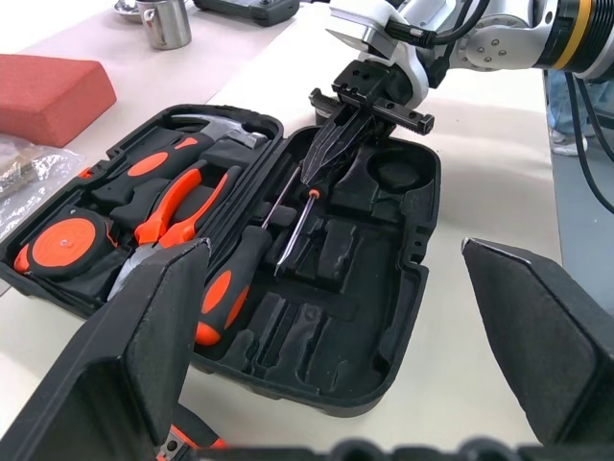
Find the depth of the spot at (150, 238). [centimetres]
27.7 centimetres
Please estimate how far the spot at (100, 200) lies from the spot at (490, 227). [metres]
0.320 metres
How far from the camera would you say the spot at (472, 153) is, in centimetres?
38.1 centimetres
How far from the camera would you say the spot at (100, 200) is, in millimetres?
308 millimetres
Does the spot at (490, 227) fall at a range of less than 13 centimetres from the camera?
no
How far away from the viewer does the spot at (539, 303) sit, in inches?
2.8 inches
